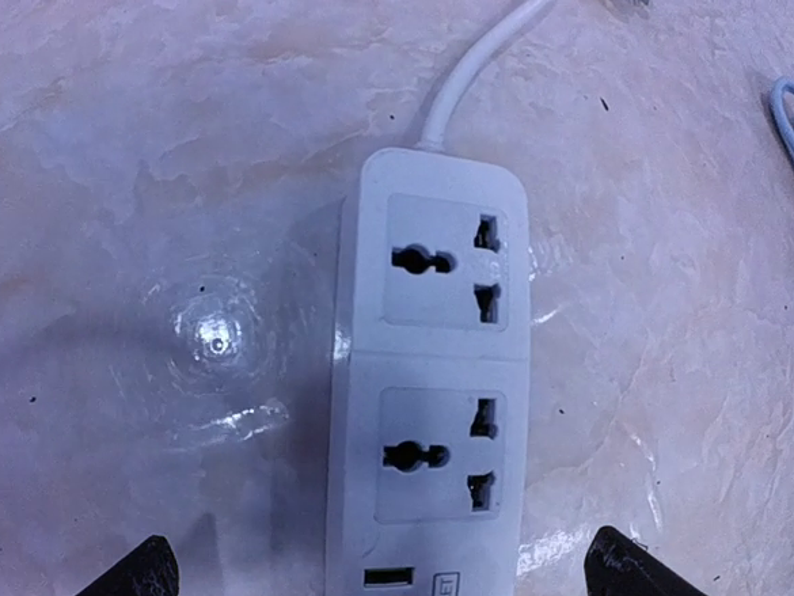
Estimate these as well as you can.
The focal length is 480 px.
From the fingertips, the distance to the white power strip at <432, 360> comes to 2.0 inches.
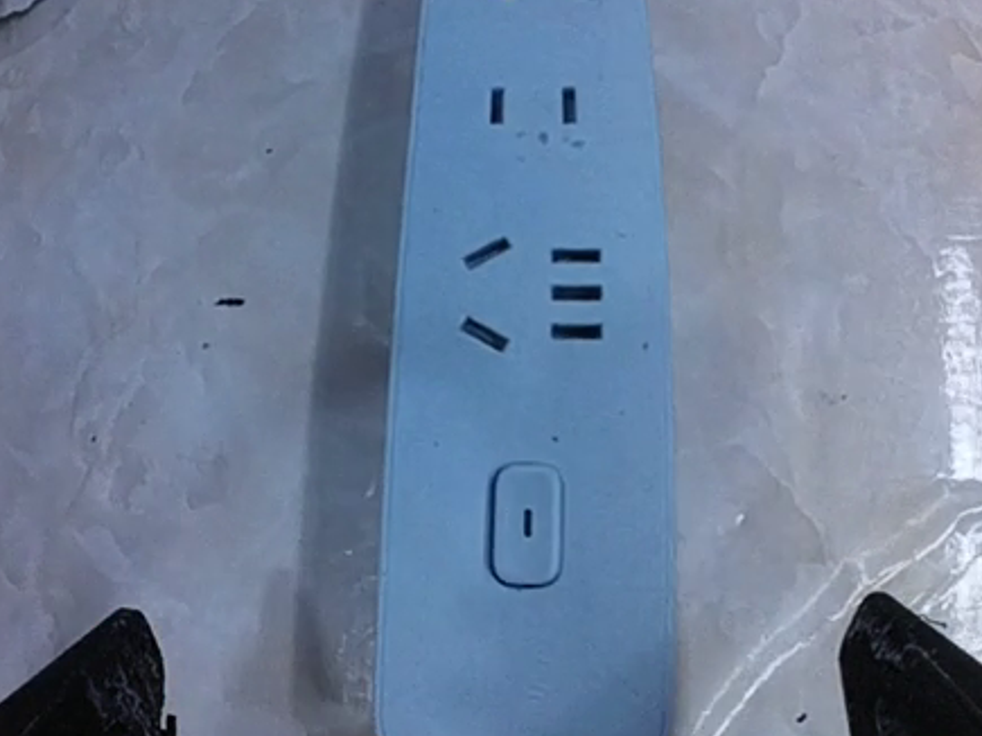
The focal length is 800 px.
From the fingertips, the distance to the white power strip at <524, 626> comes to 0.5 inches.
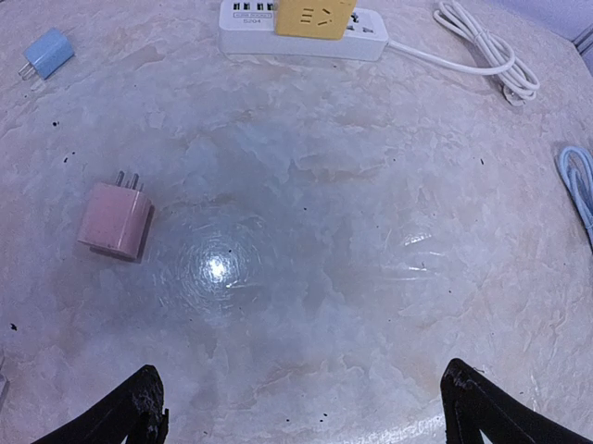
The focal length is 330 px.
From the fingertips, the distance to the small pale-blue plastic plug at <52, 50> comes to 13.3 inches.
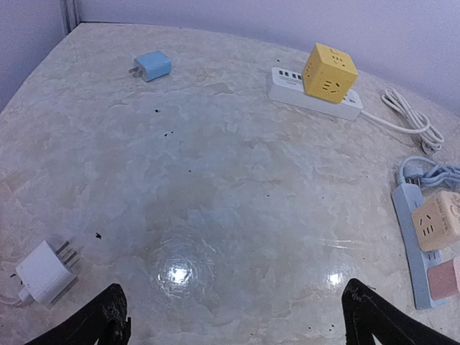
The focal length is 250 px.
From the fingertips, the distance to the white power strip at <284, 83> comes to 12.8 inches.
